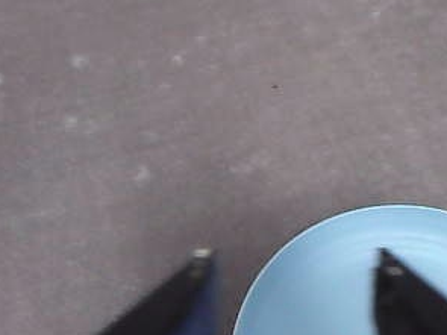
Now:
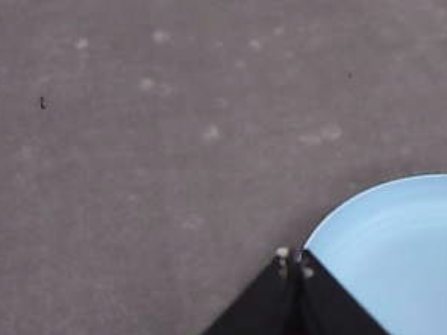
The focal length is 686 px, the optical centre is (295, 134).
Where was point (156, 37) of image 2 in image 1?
[75, 62]
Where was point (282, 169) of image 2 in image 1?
[216, 208]
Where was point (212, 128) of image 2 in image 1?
[142, 168]
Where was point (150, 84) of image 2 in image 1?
[74, 122]
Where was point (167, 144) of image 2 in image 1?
[99, 194]
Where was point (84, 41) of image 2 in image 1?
out of view
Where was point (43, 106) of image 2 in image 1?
out of view
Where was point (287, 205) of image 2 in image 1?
[223, 250]
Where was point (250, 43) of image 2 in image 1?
[172, 58]
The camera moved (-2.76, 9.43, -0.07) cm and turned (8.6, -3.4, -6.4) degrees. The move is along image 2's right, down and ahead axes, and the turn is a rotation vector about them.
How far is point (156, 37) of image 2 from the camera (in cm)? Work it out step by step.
Same point in image 1: (75, 62)
Lens distortion: small
Without the rotation = (75, 62) rotated by (-8.6, 3.4, 6.4) degrees = (124, 144)
Parallax in y = 144 - 37 = 107 px
Pixels from centre = 144 - 134 = 10 px
Depth = (focal length · move down - pixels from centre · move ahead) / parallax = (686 · 9.43 - 10 · (-0.07)) / 107 = (6468.98 - (-0.7)) / 107 = 6469.68 / 107 = 60.5 cm
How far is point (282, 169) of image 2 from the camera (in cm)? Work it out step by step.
Same point in image 1: (216, 208)
Lens distortion: small
Without the rotation = (216, 208) rotated by (-8.6, 3.4, 6.4) degrees = (242, 306)
Parallax in y = 306 - 169 = 137 px
Pixels from centre = 306 - 134 = 172 px
Depth = (focal length · move down - pixels from centre · move ahead) / parallax = (686 · 9.43 - 172 · (-0.07)) / 137 = (6468.98 - (-12.04)) / 137 = 6481.02 / 137 = 47.3 cm
